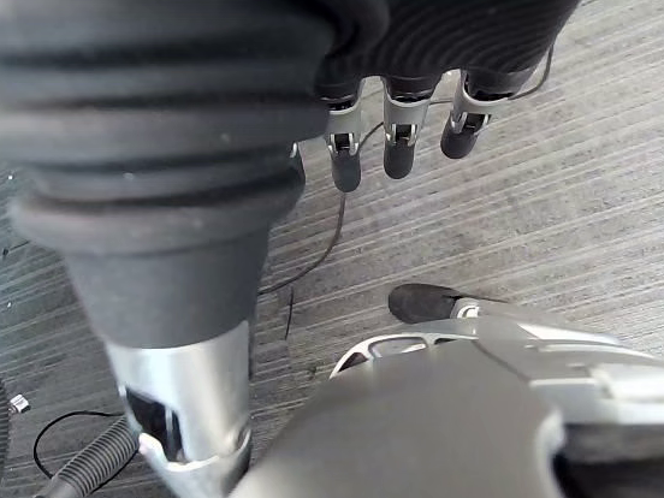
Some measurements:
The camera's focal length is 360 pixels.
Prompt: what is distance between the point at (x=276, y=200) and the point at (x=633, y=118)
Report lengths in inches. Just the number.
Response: 29.6

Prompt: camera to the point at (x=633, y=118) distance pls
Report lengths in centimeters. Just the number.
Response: 60.2

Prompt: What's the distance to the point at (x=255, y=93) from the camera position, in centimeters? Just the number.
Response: 5.5

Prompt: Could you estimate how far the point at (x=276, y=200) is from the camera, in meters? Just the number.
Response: 0.062

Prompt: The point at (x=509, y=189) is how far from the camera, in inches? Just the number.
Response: 24.9

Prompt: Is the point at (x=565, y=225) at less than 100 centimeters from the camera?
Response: yes

